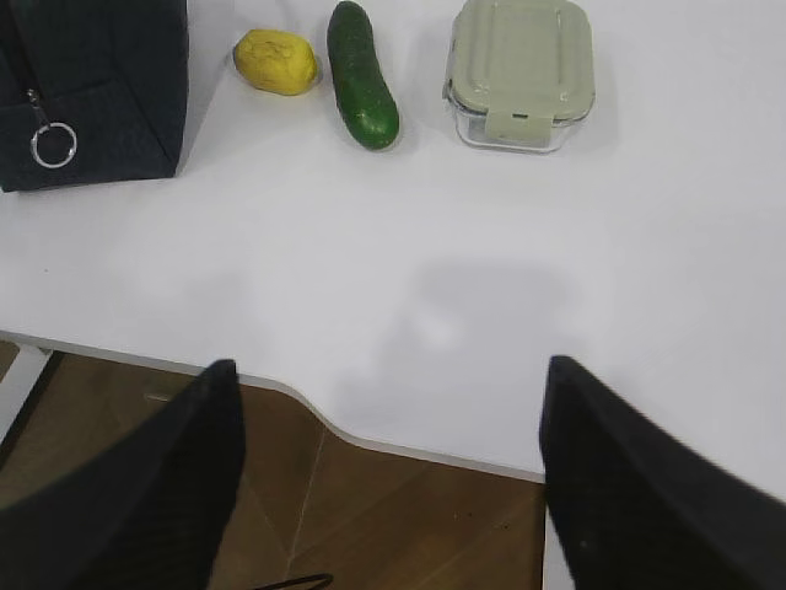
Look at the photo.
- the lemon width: 47 mm.
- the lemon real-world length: 67 mm.
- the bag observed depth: 365 mm.
